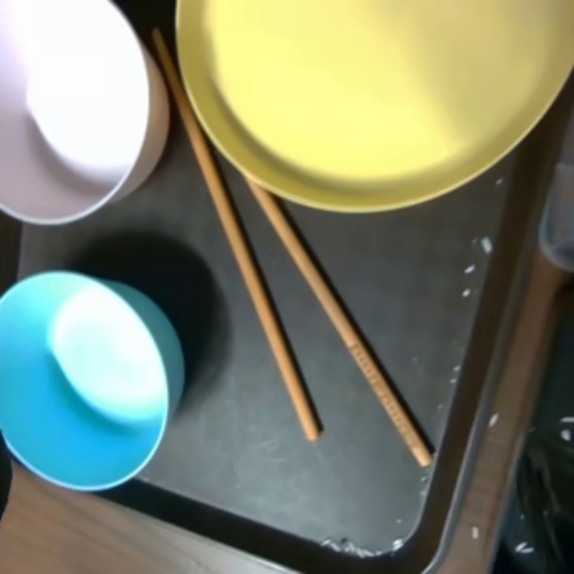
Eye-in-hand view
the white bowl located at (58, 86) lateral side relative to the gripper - left
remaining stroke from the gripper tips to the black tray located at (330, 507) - 14.0 cm
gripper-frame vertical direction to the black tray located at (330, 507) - down
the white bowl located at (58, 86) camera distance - 30.3 cm
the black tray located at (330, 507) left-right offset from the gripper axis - right 4.1 cm
